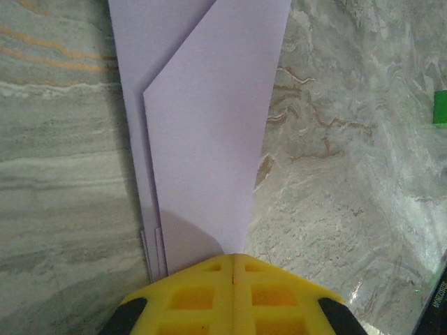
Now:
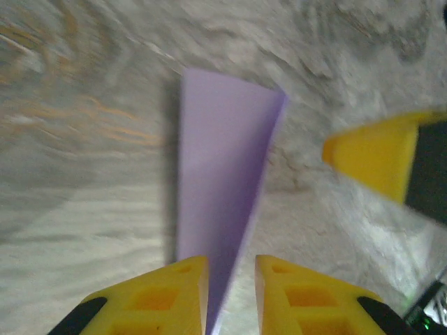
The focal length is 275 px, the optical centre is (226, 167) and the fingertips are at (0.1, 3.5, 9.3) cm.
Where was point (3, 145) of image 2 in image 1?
out of view
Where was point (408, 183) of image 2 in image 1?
out of view
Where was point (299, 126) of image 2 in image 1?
[328, 61]
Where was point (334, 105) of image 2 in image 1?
[365, 33]
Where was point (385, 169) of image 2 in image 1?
out of view
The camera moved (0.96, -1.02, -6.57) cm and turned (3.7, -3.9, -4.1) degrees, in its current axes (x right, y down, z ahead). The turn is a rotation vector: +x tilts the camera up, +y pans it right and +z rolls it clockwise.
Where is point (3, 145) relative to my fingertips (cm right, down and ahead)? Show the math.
Same point in image 1: out of view, so can't triangulate
Depth by eye: about 10.2 cm
Right of the camera = (x - centre x) * depth / focal length = (3 - 226) * 10.2 / 275 = -8.3 cm
Down from the camera = (y - centre y) * depth / focal length = (145 - 167) * 10.2 / 275 = -0.8 cm
From the fingertips = (right, down, depth) - fingertips = (-8.3, -0.8, 10.2) - (0.1, 3.5, 9.3) = (-8.4, -4.3, 0.9) cm
Would the fingertips close on that exact spot? no
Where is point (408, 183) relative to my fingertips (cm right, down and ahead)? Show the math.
Same point in image 1: out of view, so can't triangulate
Depth by eye: about 11.7 cm
Right of the camera = (x - centre x) * depth / focal length = (408 - 226) * 11.7 / 275 = 7.7 cm
Down from the camera = (y - centre y) * depth / focal length = (183 - 167) * 11.7 / 275 = 0.7 cm
From the fingertips = (right, down, depth) - fingertips = (7.7, 0.7, 11.7) - (0.1, 3.5, 9.3) = (7.6, -2.8, 2.4) cm
Would the fingertips close on that exact spot? no
